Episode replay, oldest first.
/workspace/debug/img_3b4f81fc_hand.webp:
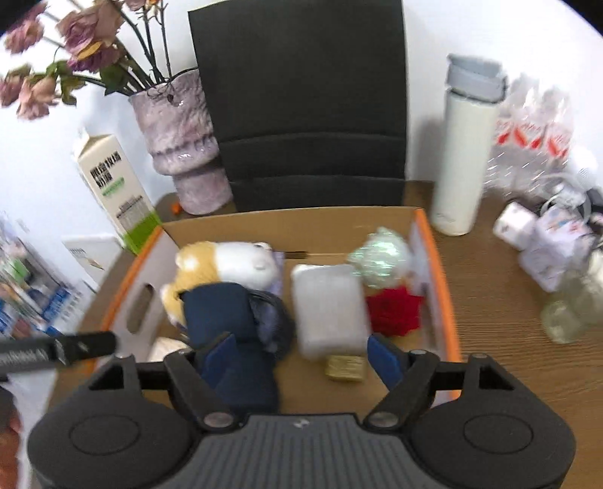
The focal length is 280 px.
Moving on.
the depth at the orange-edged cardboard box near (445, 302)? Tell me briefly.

Maybe 204 mm.

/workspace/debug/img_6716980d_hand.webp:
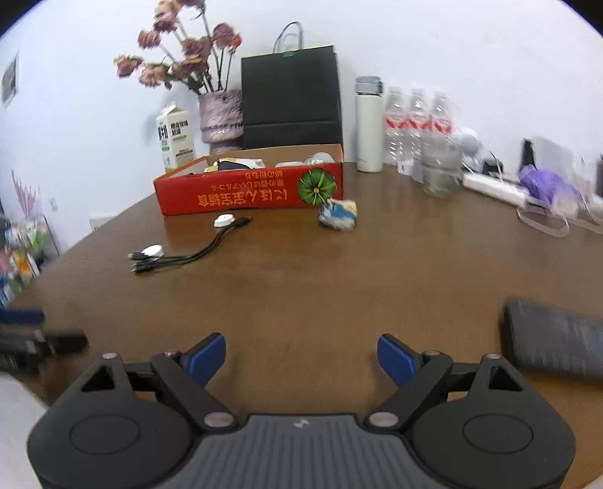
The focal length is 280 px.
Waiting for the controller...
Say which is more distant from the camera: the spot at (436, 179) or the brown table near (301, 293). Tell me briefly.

The spot at (436, 179) is deeper.

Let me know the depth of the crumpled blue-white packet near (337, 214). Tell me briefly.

About 353 mm from the camera.

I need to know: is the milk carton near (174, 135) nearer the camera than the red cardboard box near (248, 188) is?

No.

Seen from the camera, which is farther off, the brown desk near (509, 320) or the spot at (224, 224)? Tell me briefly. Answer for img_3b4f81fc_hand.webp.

The spot at (224, 224), I'd say.

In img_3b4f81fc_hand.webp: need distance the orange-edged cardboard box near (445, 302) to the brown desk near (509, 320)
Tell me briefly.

My estimate is 131 mm.

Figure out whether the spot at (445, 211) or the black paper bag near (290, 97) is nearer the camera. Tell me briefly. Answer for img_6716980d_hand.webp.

The spot at (445, 211) is the nearer one.

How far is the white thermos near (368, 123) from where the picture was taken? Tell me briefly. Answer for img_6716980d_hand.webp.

Roughly 564 mm.

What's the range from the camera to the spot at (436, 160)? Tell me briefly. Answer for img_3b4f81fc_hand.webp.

Estimated at 409 mm.

